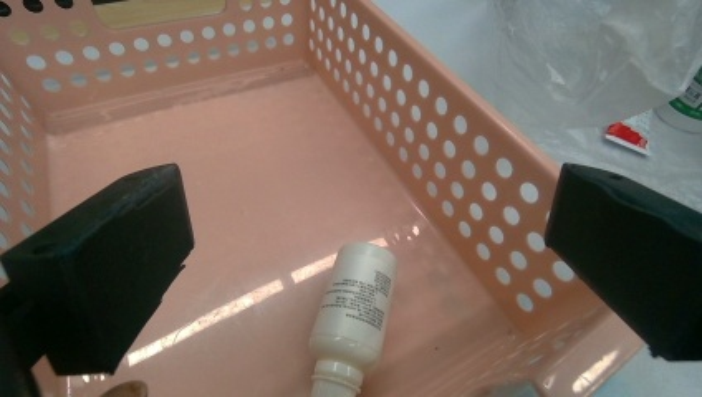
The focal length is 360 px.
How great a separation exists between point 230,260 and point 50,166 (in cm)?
13.5

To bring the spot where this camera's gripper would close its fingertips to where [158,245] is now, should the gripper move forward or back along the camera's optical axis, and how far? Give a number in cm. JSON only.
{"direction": "back", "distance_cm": 3.6}

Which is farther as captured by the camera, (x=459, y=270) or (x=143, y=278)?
(x=459, y=270)

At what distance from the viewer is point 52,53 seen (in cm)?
22.2

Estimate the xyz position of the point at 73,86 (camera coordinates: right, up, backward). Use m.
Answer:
(-0.186, 0.075, -0.239)

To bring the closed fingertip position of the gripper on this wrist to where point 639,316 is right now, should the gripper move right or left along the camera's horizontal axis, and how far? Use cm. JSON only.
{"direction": "right", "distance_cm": 4.8}

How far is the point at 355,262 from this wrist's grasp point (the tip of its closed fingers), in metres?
0.065

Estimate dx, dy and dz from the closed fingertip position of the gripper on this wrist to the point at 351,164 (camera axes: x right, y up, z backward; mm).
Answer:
(-5, 18, -132)

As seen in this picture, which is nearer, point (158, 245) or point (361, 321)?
point (158, 245)

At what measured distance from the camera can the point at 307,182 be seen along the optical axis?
227 mm

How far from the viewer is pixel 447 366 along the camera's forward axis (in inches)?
6.59

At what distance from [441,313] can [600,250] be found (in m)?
0.120

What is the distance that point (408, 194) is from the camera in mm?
225

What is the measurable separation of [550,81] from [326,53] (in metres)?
0.198

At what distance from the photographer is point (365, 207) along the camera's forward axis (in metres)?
0.219

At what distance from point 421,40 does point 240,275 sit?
27.8 centimetres

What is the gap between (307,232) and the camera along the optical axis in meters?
0.206

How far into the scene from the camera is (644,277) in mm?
63

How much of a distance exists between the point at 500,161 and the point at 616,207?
0.090m

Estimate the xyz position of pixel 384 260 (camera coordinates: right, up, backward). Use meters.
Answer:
(0.015, -0.028, -0.166)

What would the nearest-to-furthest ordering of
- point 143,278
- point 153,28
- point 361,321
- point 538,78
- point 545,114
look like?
point 143,278
point 361,321
point 153,28
point 545,114
point 538,78

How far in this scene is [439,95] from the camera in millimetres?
176

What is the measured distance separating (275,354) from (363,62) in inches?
6.94

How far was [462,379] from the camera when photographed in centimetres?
15.7

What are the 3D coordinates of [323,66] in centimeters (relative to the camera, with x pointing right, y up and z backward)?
(-2.2, 10.3, -28.0)

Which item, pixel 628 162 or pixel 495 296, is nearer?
pixel 495 296

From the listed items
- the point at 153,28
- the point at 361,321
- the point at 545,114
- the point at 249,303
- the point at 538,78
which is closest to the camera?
the point at 361,321
